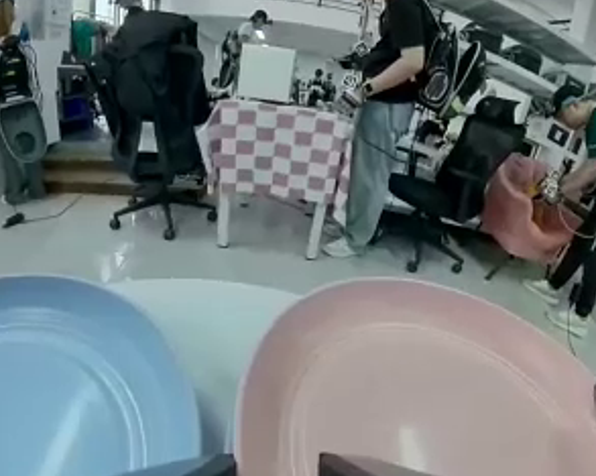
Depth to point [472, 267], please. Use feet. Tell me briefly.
Around 6.7 feet.
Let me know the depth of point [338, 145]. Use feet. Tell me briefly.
It's 4.8 feet away.
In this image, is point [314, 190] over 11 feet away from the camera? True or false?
false
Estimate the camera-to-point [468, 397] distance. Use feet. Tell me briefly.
I'd say 0.5 feet.
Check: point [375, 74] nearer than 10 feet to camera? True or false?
true
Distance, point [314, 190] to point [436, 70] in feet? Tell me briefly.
~2.7 feet
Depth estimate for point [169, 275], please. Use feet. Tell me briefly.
Roughly 4.5 feet from the viewpoint.
